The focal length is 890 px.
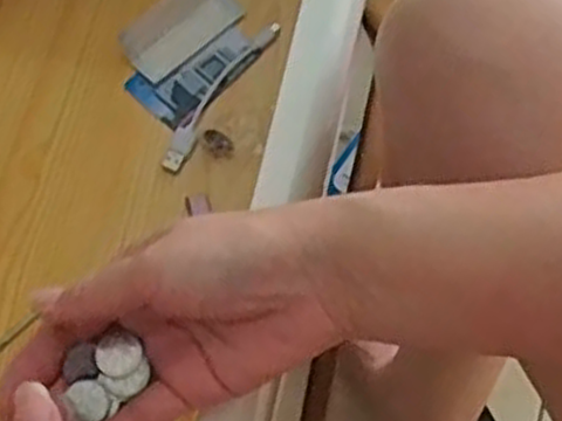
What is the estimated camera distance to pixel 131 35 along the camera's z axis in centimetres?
60.6

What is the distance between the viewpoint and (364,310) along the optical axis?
13.07 inches

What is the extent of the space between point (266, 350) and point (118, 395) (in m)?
0.066

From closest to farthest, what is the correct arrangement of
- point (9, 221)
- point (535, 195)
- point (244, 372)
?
point (535, 195)
point (244, 372)
point (9, 221)

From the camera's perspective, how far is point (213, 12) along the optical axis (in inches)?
24.25

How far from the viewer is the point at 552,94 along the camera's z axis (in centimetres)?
35.0

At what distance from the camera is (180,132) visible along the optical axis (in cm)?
58.9

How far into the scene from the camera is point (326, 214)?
1.085ft

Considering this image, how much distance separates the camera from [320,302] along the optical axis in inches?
13.11

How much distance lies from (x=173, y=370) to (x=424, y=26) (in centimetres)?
17.7

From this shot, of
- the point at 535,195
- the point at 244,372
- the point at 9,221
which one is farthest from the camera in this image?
the point at 9,221

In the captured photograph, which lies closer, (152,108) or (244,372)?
(244,372)

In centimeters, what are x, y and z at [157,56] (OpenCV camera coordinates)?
(-8.5, -10.6, 61.4)

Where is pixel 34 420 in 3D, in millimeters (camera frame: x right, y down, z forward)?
(-86, 74, 316)

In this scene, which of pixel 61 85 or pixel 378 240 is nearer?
pixel 378 240

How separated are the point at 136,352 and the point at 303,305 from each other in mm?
79

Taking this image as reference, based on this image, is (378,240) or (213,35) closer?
(378,240)

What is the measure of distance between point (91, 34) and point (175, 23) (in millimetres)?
57

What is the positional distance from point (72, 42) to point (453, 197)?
0.363 meters

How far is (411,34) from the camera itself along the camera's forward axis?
382 mm

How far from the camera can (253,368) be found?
35.4 cm

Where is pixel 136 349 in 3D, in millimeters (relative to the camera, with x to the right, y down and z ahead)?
(-59, 57, 369)
